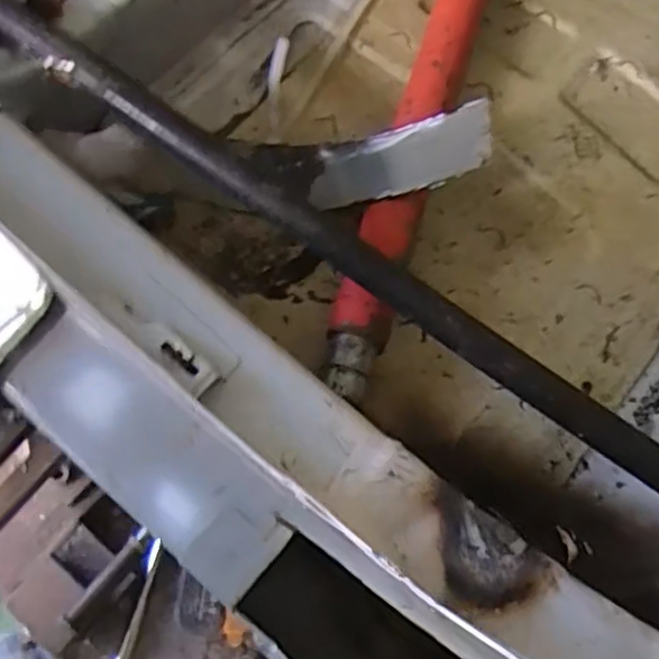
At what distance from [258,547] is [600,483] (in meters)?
0.246

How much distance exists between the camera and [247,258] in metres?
0.528

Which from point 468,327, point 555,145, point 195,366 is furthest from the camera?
point 555,145

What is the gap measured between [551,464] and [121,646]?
526mm

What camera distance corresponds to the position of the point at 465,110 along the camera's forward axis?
1.578 ft

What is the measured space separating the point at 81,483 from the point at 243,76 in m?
0.470

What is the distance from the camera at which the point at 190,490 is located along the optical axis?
0.362 metres

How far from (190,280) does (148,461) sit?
0.347 feet

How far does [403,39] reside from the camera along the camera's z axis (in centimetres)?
61.5

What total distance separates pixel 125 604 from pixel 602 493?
1.708 feet

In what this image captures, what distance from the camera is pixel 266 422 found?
1.201 ft

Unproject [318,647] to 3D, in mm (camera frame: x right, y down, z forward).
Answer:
(-8, 207, 452)

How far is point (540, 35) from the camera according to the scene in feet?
2.052

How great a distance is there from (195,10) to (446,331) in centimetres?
35.3

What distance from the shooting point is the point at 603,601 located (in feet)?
1.201

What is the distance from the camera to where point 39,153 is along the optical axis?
42.7 centimetres

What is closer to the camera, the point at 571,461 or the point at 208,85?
the point at 571,461

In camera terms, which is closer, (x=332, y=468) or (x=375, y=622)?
(x=332, y=468)

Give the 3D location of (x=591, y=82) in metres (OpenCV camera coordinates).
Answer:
(0.220, -0.209, 0.610)

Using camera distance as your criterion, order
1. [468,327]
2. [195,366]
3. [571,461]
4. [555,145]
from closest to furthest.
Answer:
[195,366]
[468,327]
[571,461]
[555,145]

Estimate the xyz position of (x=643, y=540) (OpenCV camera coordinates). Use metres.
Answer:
(0.199, 0.135, 0.456)

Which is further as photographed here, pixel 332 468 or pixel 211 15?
pixel 211 15

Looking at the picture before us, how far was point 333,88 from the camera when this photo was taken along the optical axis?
2.033 ft
